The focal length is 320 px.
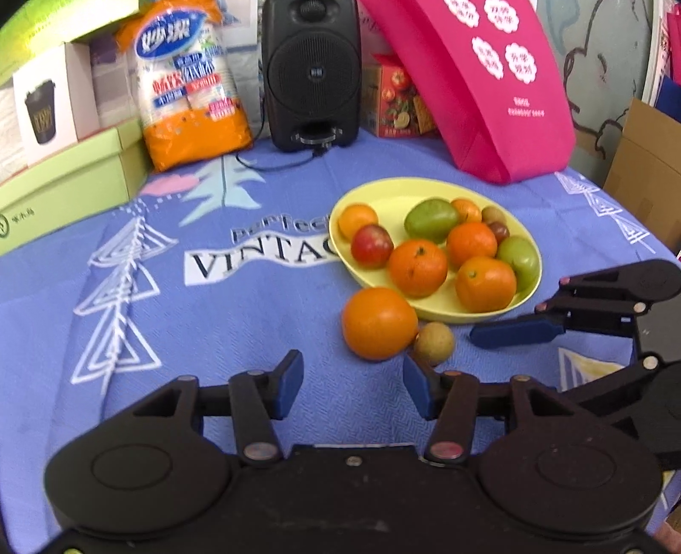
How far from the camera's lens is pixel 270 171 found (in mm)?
370

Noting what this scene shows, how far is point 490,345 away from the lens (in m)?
0.193

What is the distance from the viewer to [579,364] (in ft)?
0.595

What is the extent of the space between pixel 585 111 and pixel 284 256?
108.2cm

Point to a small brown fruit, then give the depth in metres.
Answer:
(433,343), 0.178 metres

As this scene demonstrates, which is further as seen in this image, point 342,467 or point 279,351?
point 279,351

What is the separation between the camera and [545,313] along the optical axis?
167mm

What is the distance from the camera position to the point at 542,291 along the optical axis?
9.55 inches

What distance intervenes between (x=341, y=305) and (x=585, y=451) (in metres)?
0.186

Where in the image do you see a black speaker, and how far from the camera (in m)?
[311,72], 0.347 m

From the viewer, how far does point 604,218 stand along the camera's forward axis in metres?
0.353

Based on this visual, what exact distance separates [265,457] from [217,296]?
0.184 m

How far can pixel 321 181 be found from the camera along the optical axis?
355 mm

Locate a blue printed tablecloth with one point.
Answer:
[238,315]

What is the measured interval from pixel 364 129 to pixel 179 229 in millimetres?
347

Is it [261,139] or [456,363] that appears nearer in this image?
[456,363]

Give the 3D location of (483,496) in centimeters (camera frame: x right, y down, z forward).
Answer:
(2.5, 4.0, 4.6)

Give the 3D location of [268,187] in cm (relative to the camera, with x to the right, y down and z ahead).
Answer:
(-9.3, -10.7, 34.2)

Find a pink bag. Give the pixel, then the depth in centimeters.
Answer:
[481, 85], 34.7 centimeters

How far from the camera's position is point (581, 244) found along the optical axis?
302 mm

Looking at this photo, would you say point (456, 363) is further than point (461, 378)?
Yes

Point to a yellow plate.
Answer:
(433,194)

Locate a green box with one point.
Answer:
(72, 187)
